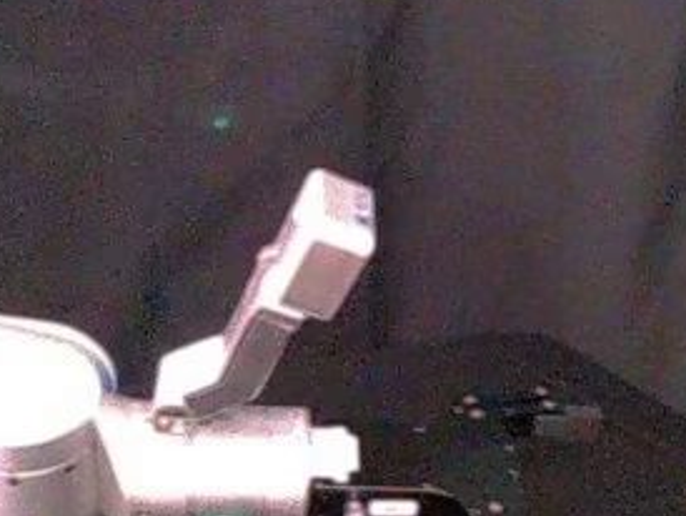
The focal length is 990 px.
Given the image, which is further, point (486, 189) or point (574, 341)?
point (574, 341)

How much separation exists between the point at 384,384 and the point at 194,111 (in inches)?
10.91

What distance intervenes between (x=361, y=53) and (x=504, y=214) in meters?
0.21

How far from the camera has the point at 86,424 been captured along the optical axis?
413 mm

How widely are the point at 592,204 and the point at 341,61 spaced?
281 mm

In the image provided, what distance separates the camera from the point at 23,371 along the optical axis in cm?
42.3

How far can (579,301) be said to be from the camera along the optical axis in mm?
950

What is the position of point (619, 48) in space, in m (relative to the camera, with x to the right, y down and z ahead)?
(0.249, -0.188, 0.873)

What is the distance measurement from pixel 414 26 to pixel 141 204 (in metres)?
0.27

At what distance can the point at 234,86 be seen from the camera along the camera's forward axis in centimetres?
79.7

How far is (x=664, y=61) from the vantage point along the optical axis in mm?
882

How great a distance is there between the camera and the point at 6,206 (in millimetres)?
794

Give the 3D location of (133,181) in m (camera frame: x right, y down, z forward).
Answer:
(-0.165, -0.061, 0.806)

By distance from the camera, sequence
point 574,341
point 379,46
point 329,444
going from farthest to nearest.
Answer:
1. point 574,341
2. point 379,46
3. point 329,444

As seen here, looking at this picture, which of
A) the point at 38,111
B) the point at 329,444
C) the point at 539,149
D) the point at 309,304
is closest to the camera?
the point at 309,304

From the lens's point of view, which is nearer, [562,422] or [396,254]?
[562,422]

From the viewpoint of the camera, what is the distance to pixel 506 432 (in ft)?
1.61

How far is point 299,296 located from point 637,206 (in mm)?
637

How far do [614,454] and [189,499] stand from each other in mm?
387

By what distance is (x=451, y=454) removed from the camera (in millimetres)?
457

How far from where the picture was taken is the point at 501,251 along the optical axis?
919 millimetres

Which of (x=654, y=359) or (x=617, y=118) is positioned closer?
(x=617, y=118)

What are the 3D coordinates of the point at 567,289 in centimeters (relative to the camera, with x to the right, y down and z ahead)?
(21.8, 3.0, 94.4)
